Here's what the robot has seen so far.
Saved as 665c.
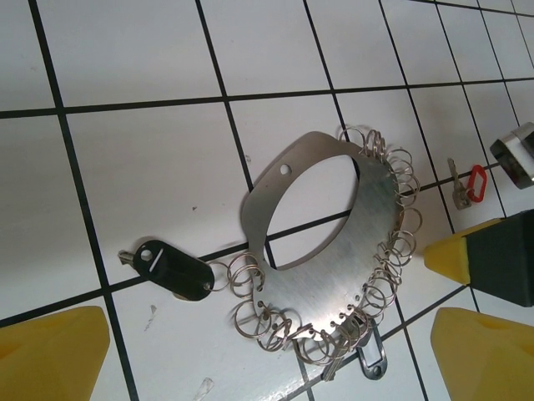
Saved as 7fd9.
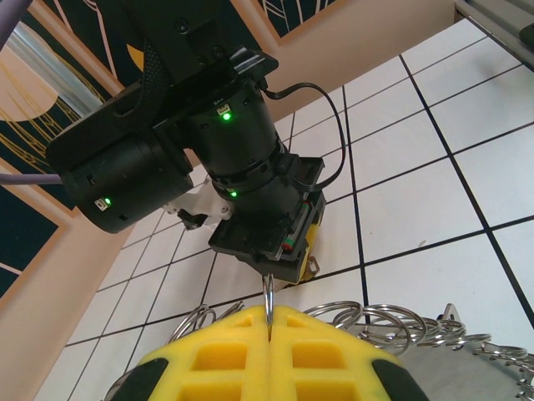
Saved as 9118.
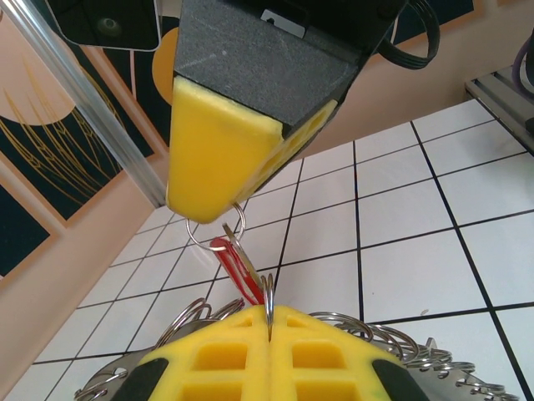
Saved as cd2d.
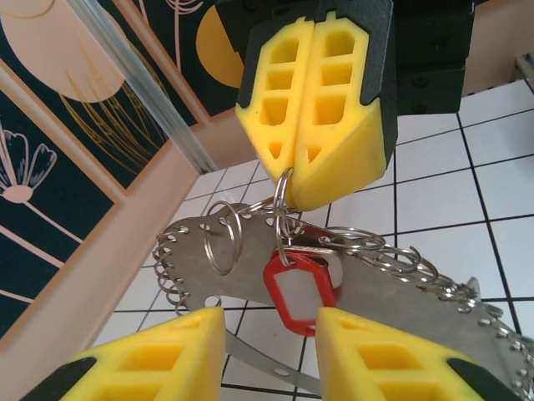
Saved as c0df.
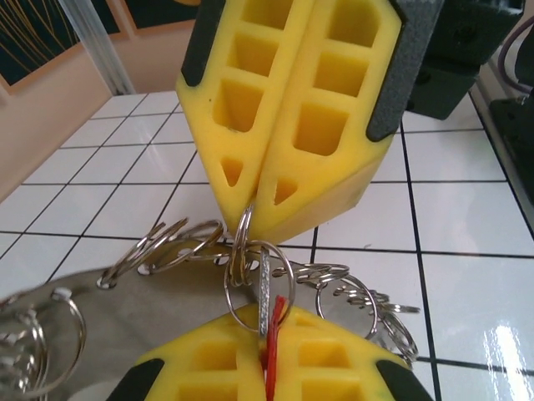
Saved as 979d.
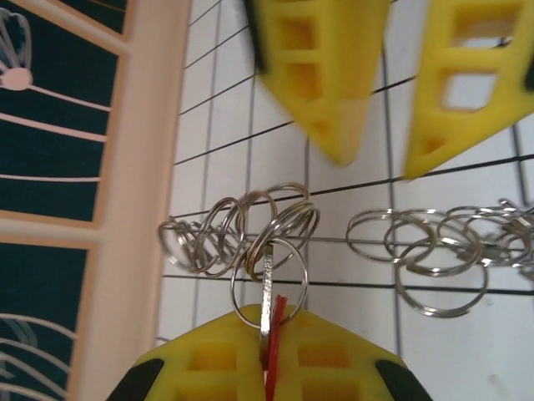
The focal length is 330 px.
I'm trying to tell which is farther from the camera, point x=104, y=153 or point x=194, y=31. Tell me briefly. Probably point x=194, y=31.
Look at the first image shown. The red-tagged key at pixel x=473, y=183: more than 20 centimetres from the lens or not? yes
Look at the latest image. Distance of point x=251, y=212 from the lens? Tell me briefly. Roughly 44.5 centimetres from the viewpoint.
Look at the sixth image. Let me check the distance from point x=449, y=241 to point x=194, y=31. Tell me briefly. The distance is about 60.8 centimetres.
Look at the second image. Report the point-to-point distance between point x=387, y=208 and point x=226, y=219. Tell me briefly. It's about 15.9 centimetres.
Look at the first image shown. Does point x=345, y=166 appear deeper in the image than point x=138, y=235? yes
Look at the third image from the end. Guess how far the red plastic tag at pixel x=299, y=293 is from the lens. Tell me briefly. It's about 12.1 centimetres away.
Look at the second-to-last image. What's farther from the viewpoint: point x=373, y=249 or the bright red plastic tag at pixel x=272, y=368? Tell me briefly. Point x=373, y=249, I'd say.
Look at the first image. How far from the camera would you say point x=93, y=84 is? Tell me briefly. Roughly 18.9 centimetres from the viewpoint.
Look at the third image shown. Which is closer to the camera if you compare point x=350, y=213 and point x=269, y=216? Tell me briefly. Looks like point x=350, y=213.
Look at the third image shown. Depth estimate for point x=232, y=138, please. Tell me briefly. Close to 9.0 centimetres.
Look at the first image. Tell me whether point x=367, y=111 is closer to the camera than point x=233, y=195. no
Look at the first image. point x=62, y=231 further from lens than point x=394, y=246 no
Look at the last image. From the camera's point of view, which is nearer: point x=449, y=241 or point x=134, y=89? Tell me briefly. Point x=449, y=241, by the look of it.
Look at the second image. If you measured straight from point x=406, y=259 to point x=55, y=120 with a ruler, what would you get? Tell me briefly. Just about 74.2 centimetres.
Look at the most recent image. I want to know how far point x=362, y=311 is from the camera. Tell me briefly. Around 31.4 centimetres.
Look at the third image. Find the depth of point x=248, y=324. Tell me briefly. 8.2 centimetres.
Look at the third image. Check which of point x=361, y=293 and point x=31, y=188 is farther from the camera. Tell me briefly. Point x=31, y=188 is the farther one.
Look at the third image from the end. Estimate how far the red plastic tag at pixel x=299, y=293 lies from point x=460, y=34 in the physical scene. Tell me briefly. approx 11.7 centimetres
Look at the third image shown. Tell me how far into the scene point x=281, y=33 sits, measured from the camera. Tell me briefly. 9.9 centimetres, roughly.
